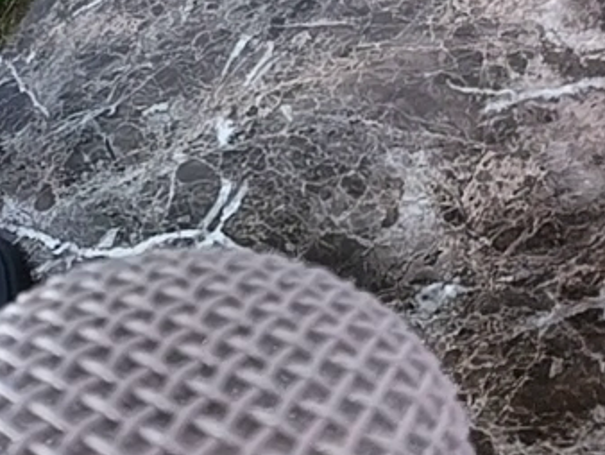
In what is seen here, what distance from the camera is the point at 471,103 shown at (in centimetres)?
21.9

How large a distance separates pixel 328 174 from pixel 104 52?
0.169 metres

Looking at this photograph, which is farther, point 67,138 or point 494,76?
point 67,138

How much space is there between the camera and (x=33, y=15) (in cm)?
38.0

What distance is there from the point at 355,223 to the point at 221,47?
0.387 feet

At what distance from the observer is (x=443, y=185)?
21.4cm

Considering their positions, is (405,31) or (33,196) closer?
(405,31)

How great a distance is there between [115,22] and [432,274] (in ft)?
0.778

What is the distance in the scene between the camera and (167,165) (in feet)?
0.902

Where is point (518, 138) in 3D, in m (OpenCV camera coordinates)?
(0.077, -0.030, 0.207)

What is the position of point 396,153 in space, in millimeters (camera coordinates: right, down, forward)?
(35, -27, 226)

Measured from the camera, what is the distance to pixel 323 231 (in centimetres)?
23.0

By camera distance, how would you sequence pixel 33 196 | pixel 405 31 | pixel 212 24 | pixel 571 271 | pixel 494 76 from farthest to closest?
pixel 33 196
pixel 212 24
pixel 405 31
pixel 494 76
pixel 571 271

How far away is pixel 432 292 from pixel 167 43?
0.189 meters

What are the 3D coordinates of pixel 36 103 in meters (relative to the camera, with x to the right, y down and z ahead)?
(-0.159, -0.076, 0.341)

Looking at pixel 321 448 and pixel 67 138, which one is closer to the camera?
pixel 321 448

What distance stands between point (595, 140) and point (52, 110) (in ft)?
0.929

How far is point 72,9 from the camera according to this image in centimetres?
35.7

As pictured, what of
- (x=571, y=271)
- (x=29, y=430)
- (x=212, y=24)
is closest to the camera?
(x=29, y=430)

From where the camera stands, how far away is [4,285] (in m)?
0.281

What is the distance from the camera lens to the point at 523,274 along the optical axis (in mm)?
192

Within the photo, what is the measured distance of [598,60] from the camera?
0.201 meters
